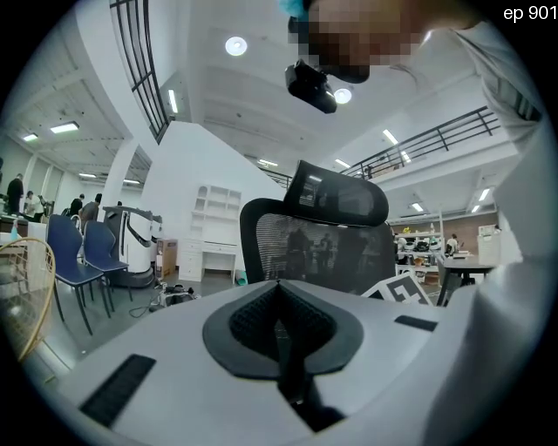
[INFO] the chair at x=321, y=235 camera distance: 34.2 cm.
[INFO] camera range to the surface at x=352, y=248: 35.2 cm.
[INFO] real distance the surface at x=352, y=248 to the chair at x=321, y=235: 11.0 cm.
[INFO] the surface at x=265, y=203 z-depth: 32.3 cm.
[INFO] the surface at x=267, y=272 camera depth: 28.7 cm.
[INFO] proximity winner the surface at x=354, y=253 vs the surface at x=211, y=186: The surface at x=354, y=253.
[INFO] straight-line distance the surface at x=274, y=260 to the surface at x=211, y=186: 279.9 cm.
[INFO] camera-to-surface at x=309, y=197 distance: 32.6 cm.
